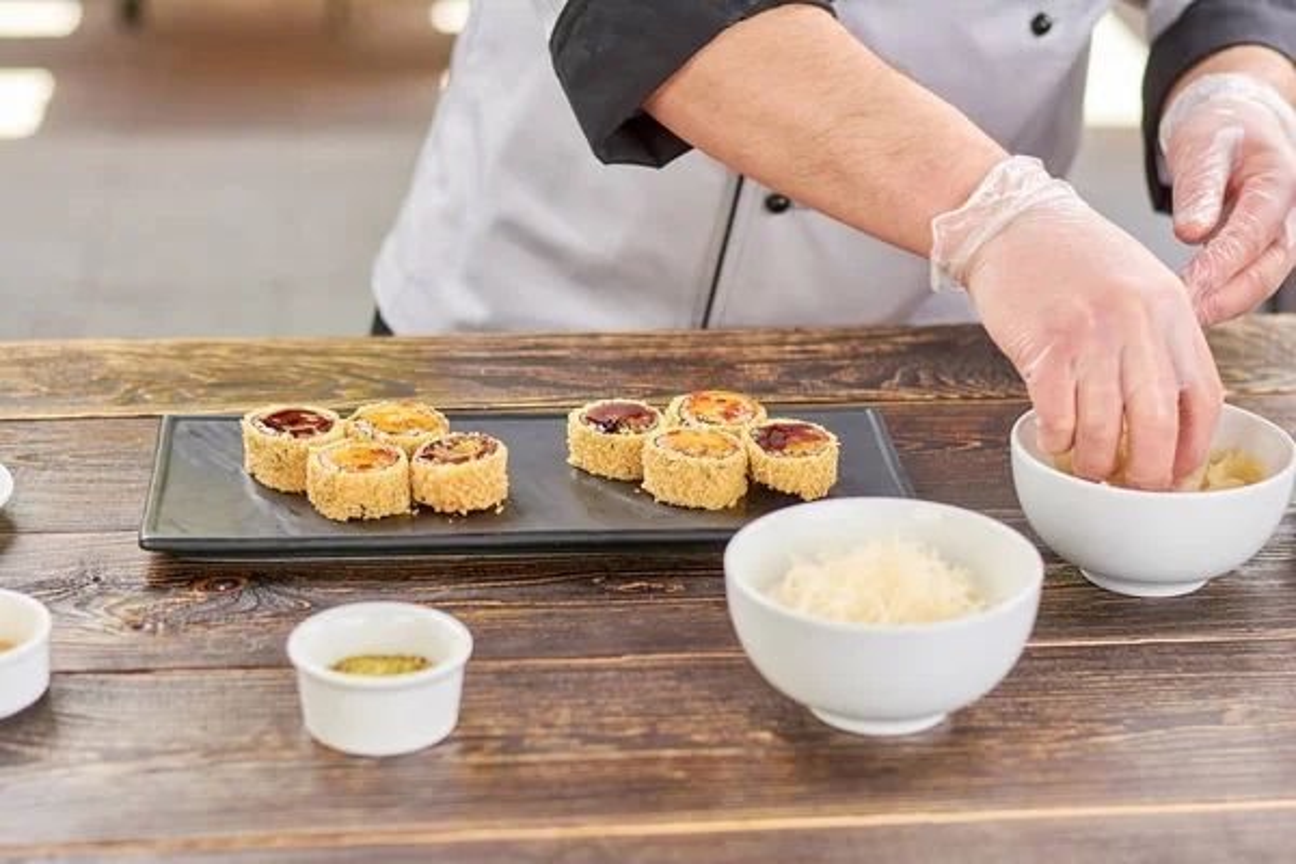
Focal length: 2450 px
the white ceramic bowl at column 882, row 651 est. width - 11.4 cm
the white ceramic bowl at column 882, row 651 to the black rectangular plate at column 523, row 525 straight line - 25.1 cm
